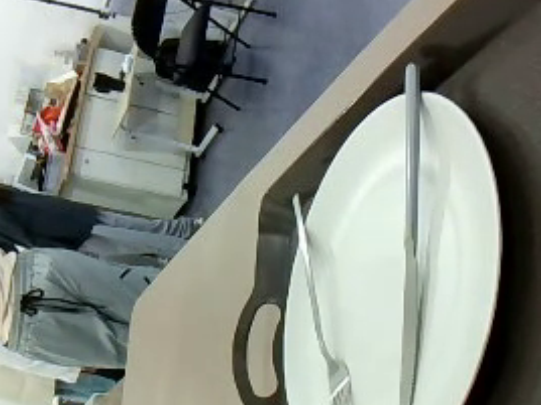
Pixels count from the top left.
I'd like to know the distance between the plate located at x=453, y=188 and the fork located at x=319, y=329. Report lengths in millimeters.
The straight-line distance between the plate located at x=453, y=188 and the fork located at x=319, y=329 is 162 mm.
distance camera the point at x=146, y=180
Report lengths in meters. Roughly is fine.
Relative to the camera, the point at x=146, y=180 sits at a depth of 4.75 m.
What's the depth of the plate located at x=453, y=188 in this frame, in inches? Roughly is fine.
The z-distance from the camera to the plate located at x=453, y=188 is 16 in.
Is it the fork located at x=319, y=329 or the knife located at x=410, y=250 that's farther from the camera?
Checking the fork located at x=319, y=329 against the knife located at x=410, y=250, the farther from the camera turns out to be the fork.
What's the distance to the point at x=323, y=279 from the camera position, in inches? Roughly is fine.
The range from the camera to the point at x=323, y=279 is 21 in.
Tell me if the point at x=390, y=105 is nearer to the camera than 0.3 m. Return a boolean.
False
